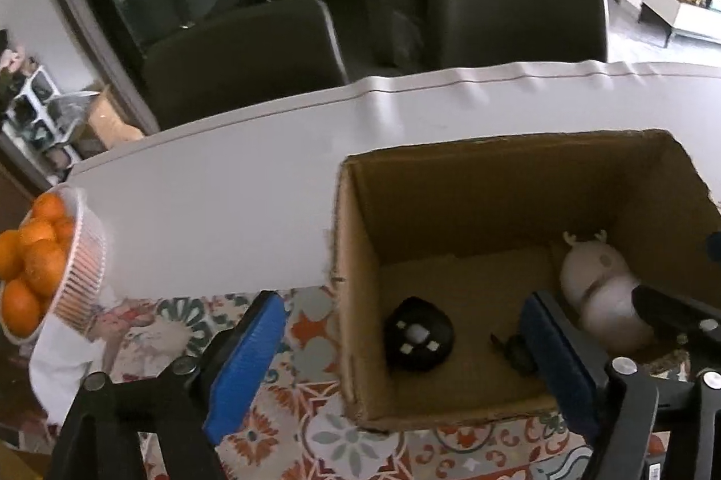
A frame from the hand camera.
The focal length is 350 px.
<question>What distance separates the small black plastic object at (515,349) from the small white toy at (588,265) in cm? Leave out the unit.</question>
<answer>9.2</answer>
